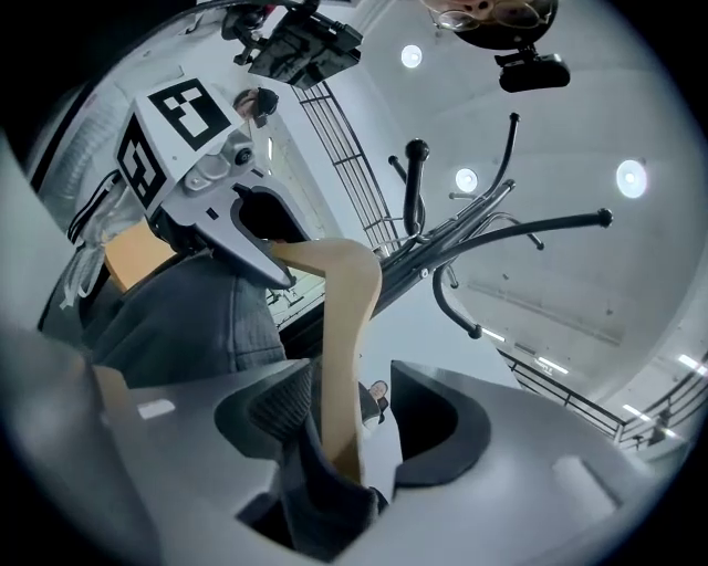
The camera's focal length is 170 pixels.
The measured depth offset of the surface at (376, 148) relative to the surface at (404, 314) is 0.57 metres.
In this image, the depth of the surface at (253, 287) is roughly 0.14 metres.
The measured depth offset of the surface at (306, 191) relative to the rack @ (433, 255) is 3.66 metres.
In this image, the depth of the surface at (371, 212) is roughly 3.95 metres.
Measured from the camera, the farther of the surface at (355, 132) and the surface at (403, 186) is the surface at (403, 186).
